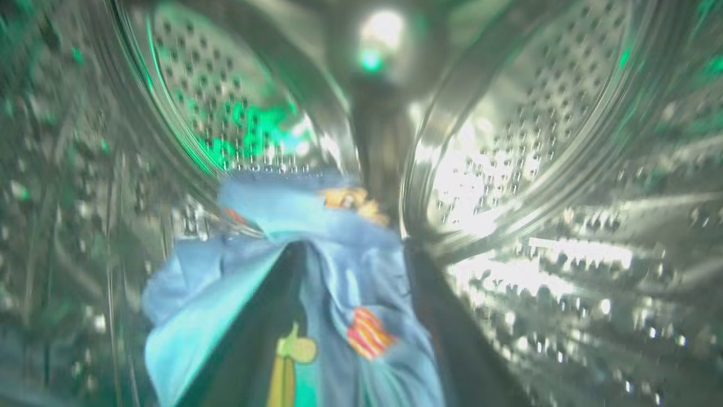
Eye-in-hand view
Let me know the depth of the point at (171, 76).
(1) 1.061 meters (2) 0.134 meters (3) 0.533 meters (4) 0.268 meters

4

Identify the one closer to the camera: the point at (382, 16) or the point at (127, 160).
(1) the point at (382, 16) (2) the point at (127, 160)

1

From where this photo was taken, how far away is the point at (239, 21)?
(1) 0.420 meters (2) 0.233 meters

2

